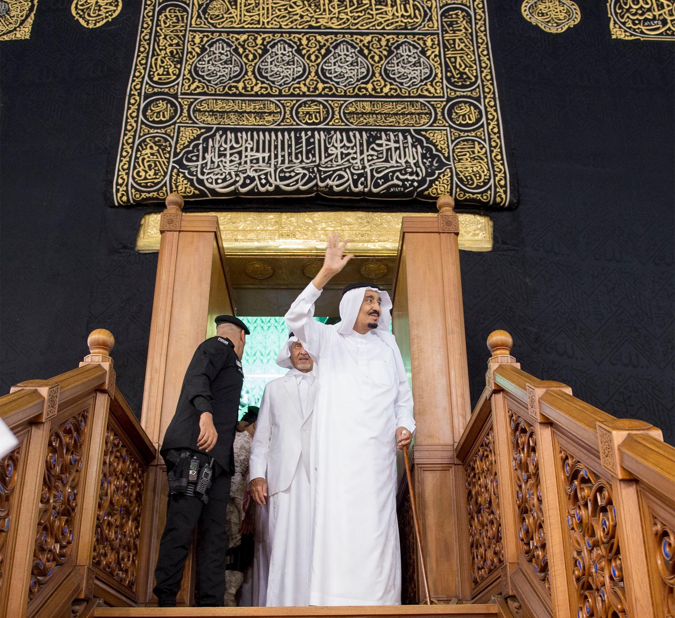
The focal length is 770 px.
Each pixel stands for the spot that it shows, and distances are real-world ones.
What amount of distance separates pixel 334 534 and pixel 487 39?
4219 mm

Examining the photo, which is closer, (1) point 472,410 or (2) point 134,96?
(1) point 472,410

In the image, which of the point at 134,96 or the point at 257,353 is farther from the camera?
the point at 257,353

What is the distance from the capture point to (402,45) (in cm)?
594

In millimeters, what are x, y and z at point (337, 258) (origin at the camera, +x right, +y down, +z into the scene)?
(-1, -242, 3682)

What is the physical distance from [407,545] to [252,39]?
13.0 ft

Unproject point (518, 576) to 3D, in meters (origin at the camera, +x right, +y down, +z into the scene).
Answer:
(0.61, 0.89, 2.56)

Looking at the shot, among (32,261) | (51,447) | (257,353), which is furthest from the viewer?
(257,353)

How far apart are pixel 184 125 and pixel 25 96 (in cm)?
125

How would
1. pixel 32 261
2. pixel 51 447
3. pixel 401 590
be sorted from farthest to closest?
pixel 32 261 → pixel 401 590 → pixel 51 447

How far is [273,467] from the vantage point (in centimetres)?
391

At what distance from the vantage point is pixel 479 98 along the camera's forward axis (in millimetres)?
5699

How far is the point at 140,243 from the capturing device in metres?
5.16

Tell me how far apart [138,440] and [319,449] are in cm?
82

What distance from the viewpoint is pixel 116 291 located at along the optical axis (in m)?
5.02

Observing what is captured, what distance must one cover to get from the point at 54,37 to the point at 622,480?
5.67 meters

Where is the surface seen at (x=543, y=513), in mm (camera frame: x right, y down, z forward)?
(611, 607, 2277)

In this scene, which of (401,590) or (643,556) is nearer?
(643,556)

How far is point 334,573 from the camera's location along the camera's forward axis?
327 cm

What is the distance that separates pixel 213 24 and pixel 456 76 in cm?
195

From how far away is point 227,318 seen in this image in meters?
3.86

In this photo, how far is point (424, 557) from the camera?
349 centimetres

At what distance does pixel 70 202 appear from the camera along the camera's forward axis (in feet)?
17.3
